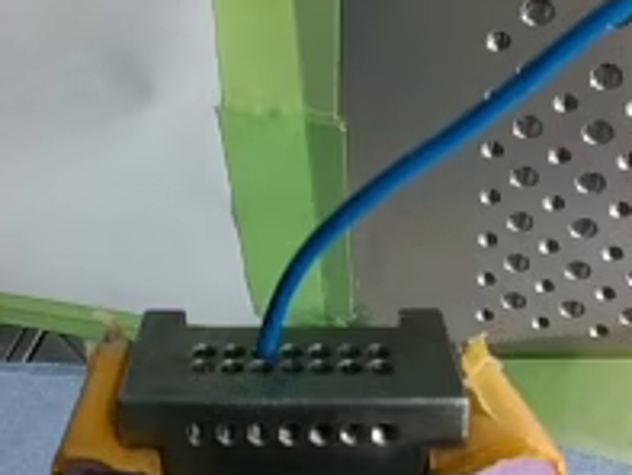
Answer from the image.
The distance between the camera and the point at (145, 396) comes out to 4.5 inches.
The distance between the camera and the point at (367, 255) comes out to 14.2 inches.
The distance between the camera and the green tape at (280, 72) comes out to 12.2 inches.
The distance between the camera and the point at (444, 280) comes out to 14.2 inches.
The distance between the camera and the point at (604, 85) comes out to 11.3 inches.
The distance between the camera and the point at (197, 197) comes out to 14.3 inches.
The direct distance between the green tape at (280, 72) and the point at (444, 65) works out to 2.1 inches.
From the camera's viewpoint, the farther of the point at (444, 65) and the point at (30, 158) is the point at (30, 158).
